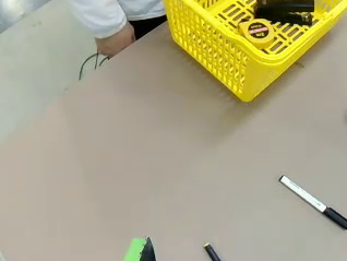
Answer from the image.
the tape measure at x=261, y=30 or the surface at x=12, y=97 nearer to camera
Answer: The tape measure at x=261, y=30.
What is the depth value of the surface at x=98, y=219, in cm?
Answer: ~58.4 centimetres.
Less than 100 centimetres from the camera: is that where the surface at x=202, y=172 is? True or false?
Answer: True.
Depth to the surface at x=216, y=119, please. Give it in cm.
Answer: ~65.3 centimetres.
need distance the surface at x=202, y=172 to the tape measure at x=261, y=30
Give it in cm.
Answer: ~29.4 centimetres.
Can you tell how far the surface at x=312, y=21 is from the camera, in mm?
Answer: ~743 millimetres.
